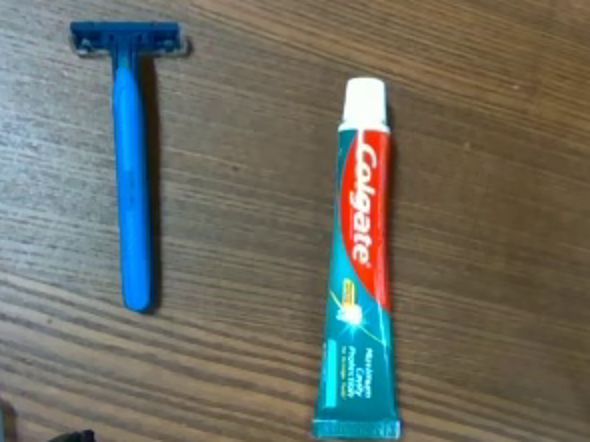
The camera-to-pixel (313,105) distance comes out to 281 mm.
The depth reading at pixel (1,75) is 276 mm.
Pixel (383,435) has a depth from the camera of 254 mm.
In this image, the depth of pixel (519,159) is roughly 283 mm.
